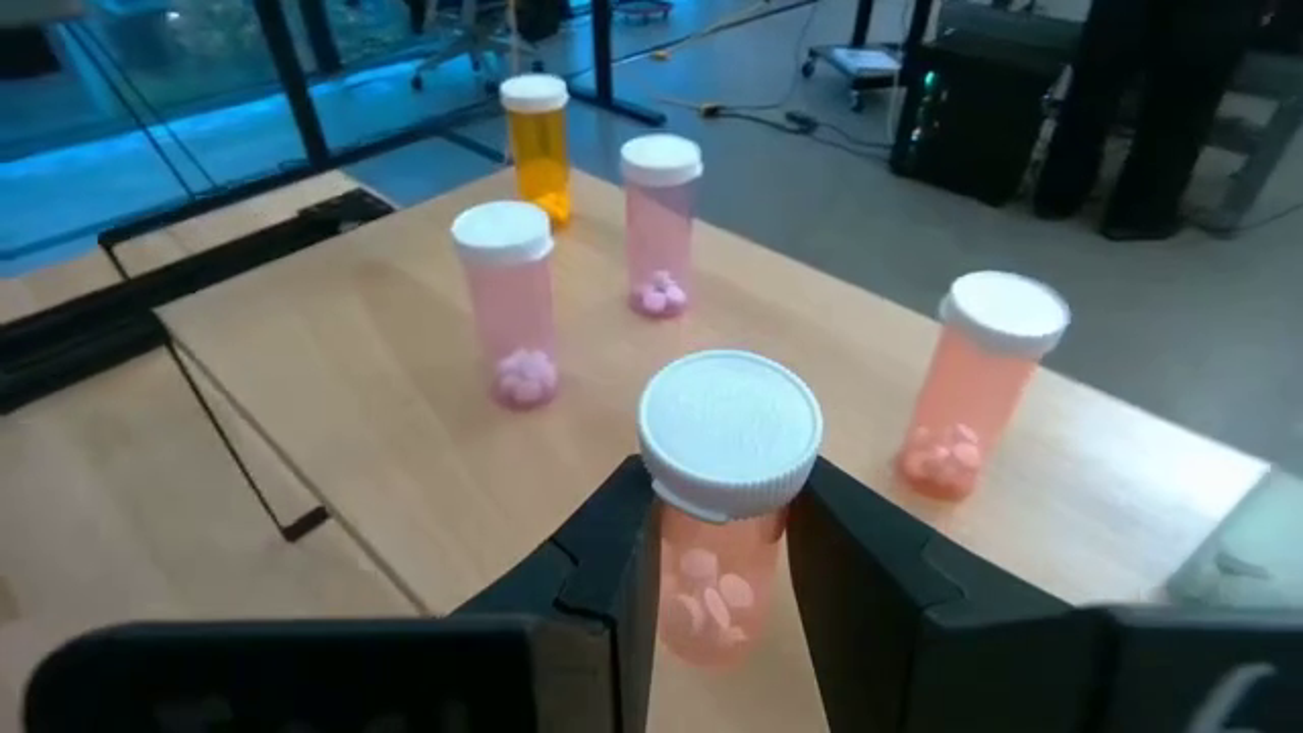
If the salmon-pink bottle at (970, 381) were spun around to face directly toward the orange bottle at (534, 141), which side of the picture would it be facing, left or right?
left
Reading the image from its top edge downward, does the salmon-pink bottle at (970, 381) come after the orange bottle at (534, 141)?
yes
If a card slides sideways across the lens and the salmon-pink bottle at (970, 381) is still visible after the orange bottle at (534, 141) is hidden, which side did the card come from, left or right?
left
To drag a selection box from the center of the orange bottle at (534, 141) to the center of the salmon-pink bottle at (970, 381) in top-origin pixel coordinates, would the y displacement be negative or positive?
positive
